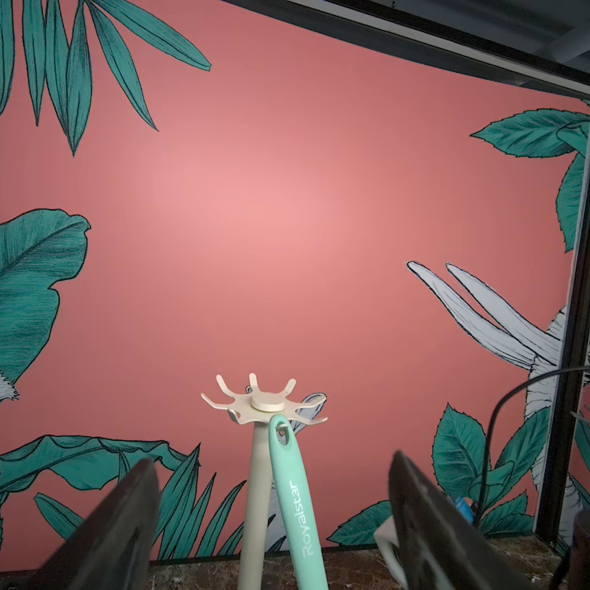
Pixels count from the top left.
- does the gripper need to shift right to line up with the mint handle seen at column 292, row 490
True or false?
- True
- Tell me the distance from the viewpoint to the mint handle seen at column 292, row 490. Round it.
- Roughly 19 centimeters
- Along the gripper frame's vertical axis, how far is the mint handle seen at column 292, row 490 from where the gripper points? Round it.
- Down 10 centimeters
